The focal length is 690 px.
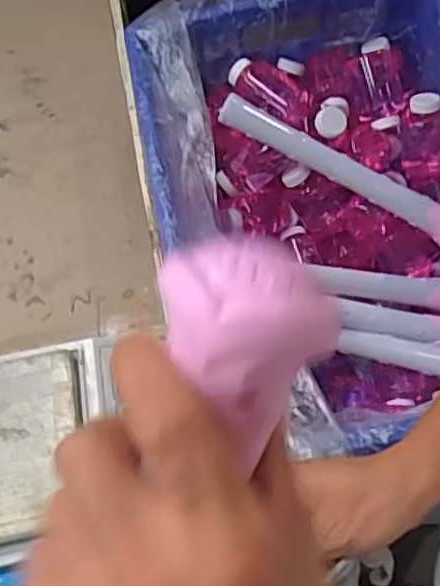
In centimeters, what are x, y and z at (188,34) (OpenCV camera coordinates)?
(-3.5, -28.4, 74.5)

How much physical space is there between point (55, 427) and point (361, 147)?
0.445 metres

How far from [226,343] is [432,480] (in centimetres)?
26.6

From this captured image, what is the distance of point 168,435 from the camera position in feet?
0.562

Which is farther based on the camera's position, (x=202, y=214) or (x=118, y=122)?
(x=118, y=122)

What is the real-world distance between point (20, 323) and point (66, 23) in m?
0.434

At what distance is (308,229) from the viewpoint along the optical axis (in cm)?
82.1

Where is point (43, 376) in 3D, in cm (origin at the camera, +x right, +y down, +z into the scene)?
(-14.8, 7.0, 58.3)

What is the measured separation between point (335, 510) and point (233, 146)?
19.30 inches

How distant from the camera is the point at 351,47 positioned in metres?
0.813

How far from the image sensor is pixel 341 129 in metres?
0.745

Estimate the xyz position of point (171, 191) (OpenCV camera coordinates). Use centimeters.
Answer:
(-4.5, -9.4, 63.2)

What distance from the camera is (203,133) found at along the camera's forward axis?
2.362 ft

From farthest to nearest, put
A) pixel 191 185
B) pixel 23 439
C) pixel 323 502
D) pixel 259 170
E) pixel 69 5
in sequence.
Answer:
1. pixel 69 5
2. pixel 259 170
3. pixel 191 185
4. pixel 23 439
5. pixel 323 502

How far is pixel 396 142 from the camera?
78.6 cm

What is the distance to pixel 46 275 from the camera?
28.27 inches

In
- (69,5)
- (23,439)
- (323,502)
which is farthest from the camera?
(69,5)

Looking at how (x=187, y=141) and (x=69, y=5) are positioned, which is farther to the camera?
(x=69, y=5)

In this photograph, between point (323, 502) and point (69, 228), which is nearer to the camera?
point (323, 502)

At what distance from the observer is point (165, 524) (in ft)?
0.581

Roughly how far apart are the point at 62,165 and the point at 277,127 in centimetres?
25.1

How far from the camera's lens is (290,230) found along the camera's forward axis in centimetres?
83.6

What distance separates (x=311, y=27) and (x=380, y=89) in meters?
0.108
